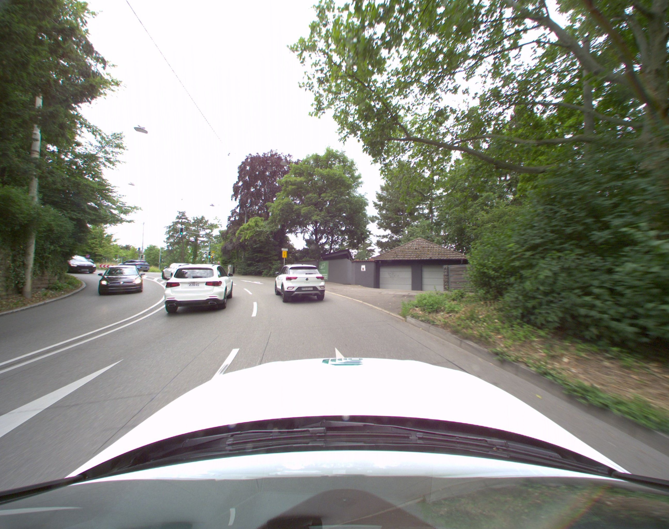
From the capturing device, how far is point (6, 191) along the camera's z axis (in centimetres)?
915

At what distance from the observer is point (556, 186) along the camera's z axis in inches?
164

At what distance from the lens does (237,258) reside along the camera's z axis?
35829mm

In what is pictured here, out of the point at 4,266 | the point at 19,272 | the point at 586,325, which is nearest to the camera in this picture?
the point at 586,325

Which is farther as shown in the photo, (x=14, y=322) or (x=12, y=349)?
(x=14, y=322)

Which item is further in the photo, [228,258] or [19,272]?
[228,258]

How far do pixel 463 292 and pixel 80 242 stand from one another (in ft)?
65.9

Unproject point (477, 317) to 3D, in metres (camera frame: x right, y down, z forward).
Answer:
(2.86, 1.10, 5.17)

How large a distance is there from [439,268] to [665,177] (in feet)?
53.4

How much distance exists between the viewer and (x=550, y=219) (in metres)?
3.93

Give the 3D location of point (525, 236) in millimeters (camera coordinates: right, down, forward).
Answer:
(3271, -448, 4385)

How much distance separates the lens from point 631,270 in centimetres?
313

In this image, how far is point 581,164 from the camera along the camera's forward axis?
3.47 m

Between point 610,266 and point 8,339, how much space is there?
38.4ft

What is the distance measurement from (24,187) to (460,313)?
18265mm

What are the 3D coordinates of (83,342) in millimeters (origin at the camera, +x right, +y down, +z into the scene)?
(-5605, 1713, 5483)

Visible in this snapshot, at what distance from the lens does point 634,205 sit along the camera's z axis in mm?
3307

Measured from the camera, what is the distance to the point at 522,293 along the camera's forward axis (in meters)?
4.40

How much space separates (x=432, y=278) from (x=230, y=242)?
82.9 ft

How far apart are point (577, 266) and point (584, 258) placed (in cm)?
32

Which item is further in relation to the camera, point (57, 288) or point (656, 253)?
point (57, 288)

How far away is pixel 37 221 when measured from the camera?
421 inches

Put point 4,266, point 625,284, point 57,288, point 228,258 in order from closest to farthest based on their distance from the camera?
point 625,284 → point 4,266 → point 57,288 → point 228,258
